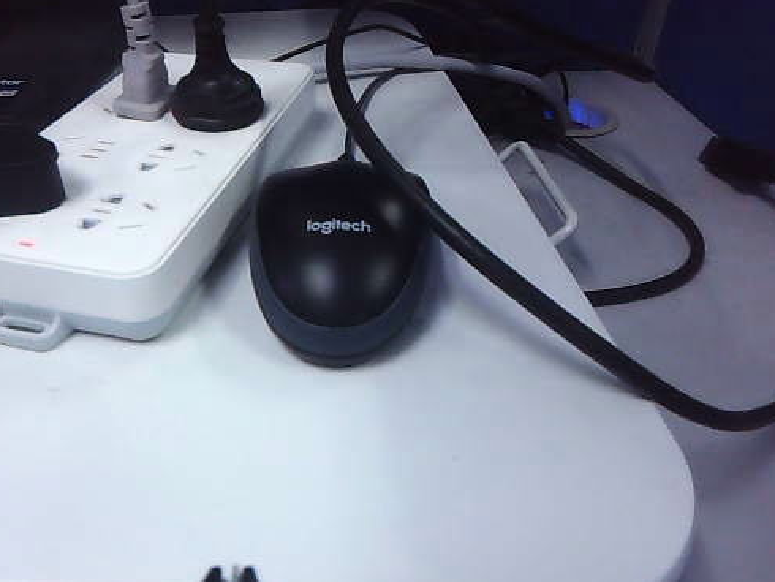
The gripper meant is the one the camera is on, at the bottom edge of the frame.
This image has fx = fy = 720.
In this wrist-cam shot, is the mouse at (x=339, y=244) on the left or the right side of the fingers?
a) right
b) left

a

